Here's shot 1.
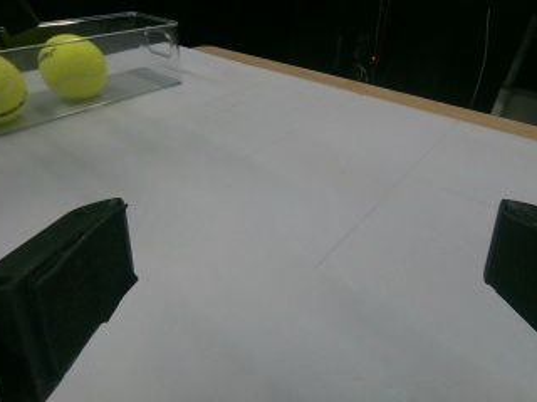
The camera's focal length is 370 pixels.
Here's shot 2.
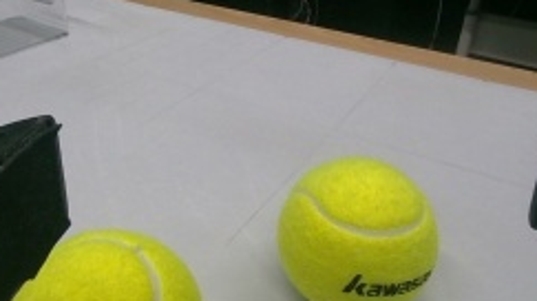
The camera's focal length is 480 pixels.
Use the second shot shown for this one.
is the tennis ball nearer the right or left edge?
right
